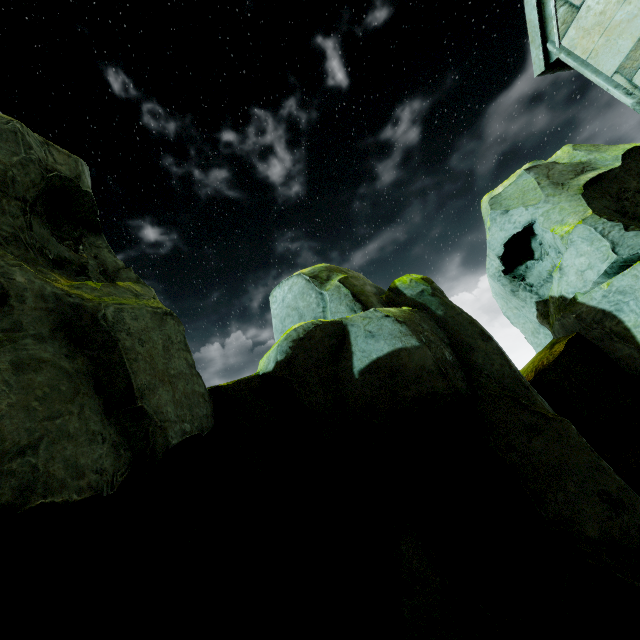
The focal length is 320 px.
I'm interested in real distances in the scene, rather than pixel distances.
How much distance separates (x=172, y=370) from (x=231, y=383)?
107 centimetres

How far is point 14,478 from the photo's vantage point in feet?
6.48

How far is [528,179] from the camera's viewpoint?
21.1 feet

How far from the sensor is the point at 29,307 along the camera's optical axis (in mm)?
2602

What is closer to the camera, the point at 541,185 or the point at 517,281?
the point at 541,185

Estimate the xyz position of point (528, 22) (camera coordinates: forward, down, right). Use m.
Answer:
(4.13, -3.84, 2.69)

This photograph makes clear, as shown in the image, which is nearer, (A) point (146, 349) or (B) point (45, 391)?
(B) point (45, 391)

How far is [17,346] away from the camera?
2365mm

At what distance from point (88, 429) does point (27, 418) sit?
419 millimetres

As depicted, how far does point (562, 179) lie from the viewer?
6035 millimetres

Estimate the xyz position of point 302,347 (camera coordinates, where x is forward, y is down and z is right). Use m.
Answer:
(4.49, 0.39, -0.25)

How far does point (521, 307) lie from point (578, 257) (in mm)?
2504

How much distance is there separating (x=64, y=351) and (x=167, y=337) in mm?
1035

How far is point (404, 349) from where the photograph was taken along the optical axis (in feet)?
13.1

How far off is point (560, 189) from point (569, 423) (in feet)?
14.6

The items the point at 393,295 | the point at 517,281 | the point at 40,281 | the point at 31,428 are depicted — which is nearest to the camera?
the point at 31,428

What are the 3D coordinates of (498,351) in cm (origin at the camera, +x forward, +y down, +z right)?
(457, 45, 255)

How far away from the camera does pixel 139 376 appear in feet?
9.86

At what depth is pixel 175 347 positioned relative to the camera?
3.71 metres

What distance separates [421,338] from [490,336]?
4.67 feet

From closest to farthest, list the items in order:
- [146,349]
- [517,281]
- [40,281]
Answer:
[40,281], [146,349], [517,281]

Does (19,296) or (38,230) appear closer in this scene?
(19,296)

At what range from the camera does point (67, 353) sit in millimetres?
2691
